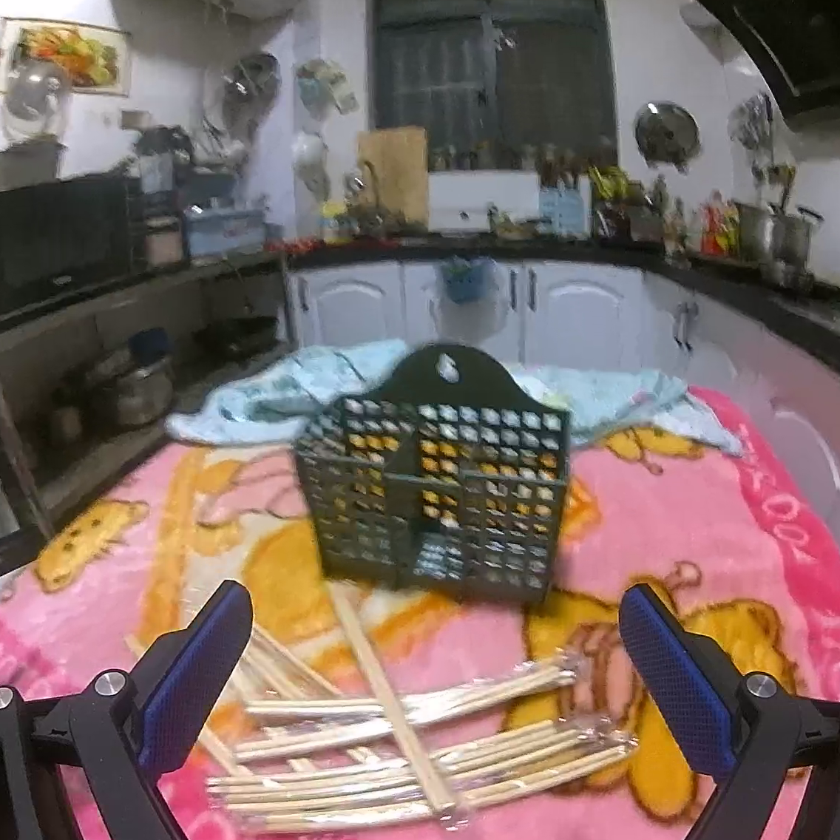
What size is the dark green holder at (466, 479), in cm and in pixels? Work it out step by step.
Real span ≈ 17.3 cm
Edges: (412, 586), (449, 343)
Span in pixels = √((449 - 412)² + (586 - 343)²) = 246 px
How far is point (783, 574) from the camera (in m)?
0.289
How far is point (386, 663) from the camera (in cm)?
26.7
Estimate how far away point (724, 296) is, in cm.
71.1
